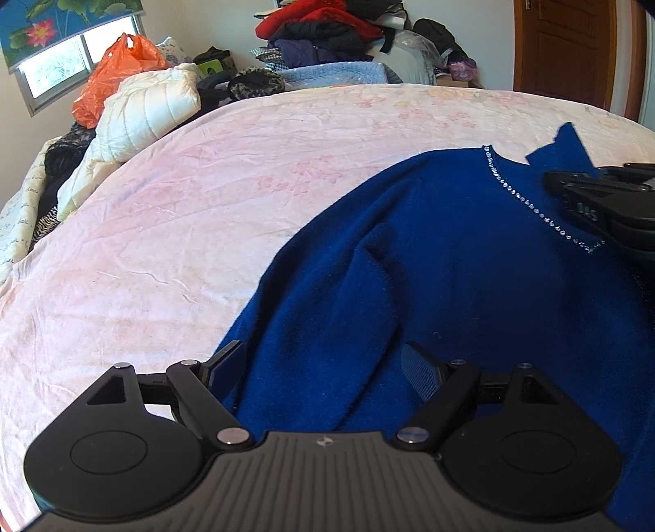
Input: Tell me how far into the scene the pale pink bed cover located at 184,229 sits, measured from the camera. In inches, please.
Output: Close to 12.3 in.
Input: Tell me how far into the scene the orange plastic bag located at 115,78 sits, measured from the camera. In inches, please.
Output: Close to 25.2 in.
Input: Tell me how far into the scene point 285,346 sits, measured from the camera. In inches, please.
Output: Close to 7.6 in.
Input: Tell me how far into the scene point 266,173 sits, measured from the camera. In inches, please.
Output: Close to 14.3 in.
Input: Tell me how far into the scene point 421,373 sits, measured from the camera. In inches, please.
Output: Close to 4.2 in.
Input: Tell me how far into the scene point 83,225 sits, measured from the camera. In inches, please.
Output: Close to 15.4 in.
